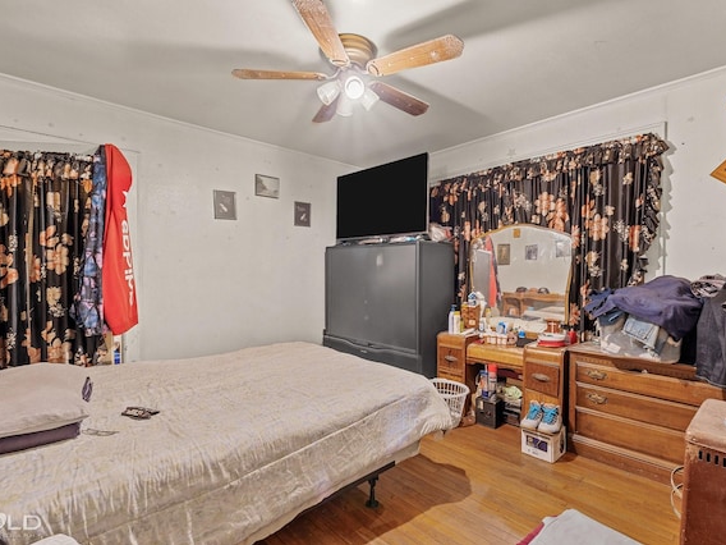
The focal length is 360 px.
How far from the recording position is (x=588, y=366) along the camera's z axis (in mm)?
2491

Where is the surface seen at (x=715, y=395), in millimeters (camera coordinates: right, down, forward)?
(1955, 684, 2016)

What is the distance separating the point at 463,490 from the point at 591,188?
7.76ft

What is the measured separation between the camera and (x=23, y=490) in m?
1.04

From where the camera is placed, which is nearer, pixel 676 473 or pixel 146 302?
pixel 676 473

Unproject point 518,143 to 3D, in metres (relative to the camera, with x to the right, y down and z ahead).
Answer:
(1.40, -1.16, 3.28)

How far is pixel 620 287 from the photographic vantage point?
104 inches

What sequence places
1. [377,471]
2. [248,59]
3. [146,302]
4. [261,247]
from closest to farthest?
[377,471] → [248,59] → [146,302] → [261,247]

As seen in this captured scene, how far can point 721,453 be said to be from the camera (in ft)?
3.89

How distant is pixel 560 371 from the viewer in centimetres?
258

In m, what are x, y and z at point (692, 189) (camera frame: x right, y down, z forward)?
(2.21, -0.55, 2.44)

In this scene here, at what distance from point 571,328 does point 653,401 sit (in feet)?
2.56

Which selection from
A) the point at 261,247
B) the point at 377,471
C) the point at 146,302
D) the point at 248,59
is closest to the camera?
the point at 377,471

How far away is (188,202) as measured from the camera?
10.4 ft

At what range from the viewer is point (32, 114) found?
2490 mm

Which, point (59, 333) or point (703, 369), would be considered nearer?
point (703, 369)

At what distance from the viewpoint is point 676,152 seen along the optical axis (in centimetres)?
250

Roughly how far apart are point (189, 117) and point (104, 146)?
0.69m

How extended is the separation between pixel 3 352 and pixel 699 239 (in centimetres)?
464

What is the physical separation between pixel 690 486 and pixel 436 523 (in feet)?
3.62

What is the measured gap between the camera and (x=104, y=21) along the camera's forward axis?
1822mm

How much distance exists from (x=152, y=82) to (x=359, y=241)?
227cm

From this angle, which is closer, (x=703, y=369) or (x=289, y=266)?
(x=703, y=369)
